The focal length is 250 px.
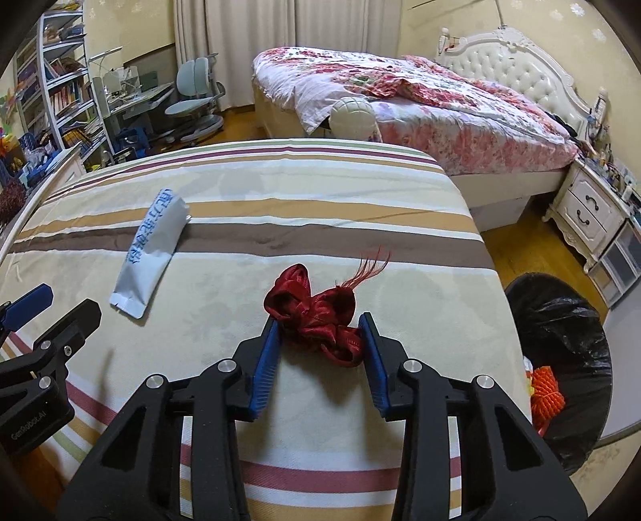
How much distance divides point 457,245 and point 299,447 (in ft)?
0.562

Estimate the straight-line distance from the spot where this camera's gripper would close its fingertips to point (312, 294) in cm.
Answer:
2.1

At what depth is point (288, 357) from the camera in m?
0.116

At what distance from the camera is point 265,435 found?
3.55 inches

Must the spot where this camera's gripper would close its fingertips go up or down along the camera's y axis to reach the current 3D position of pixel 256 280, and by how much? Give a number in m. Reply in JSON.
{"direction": "up", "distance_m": 0.023}

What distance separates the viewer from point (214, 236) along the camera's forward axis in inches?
6.72

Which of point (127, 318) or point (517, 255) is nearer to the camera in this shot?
point (127, 318)

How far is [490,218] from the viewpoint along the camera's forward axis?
101.0 centimetres

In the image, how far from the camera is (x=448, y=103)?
1.758 ft

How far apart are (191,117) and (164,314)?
2.629 metres

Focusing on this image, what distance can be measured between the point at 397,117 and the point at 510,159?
0.581 metres

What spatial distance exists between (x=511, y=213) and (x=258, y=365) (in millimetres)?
1475

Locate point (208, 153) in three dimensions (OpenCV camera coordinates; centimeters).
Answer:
(-14.4, -13.4, 26.9)

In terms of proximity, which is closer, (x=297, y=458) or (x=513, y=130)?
(x=297, y=458)

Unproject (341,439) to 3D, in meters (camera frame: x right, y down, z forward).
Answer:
(0.009, 0.082, 0.090)

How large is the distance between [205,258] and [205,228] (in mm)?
32

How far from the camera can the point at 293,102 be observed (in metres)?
0.526

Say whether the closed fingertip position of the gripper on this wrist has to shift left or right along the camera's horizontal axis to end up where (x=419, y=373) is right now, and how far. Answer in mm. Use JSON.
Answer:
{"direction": "right", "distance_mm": 31}

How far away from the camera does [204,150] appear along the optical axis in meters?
0.276

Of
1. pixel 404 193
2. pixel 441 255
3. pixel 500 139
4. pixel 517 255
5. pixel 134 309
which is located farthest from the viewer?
pixel 517 255

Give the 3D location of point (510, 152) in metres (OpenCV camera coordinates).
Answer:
(0.696, -0.391, 0.644)

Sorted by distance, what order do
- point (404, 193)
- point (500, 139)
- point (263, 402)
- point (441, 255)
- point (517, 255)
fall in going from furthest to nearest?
point (517, 255), point (500, 139), point (404, 193), point (441, 255), point (263, 402)

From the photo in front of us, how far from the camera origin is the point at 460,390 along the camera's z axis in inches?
2.55

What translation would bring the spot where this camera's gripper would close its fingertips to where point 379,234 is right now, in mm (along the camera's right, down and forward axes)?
(40, -54, 44)

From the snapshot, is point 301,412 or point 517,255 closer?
point 301,412

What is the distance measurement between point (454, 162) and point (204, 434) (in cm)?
78.3

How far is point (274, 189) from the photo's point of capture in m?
0.208
